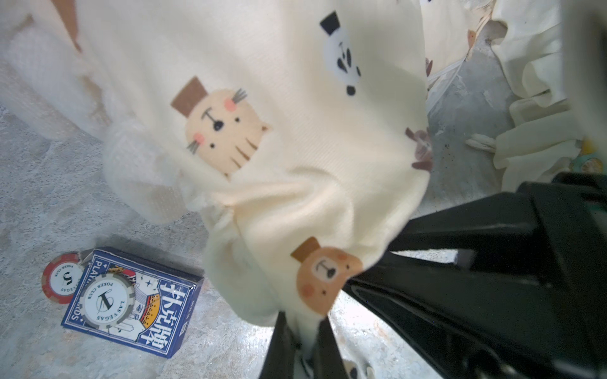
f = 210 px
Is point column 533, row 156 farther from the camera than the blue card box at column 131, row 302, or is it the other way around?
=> point column 533, row 156
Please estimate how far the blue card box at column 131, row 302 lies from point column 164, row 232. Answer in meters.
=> 0.056
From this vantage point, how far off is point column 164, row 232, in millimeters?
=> 201
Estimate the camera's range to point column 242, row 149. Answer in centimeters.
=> 8.9
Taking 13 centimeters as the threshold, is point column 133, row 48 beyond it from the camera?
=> No.
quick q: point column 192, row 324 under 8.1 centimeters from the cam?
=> No.
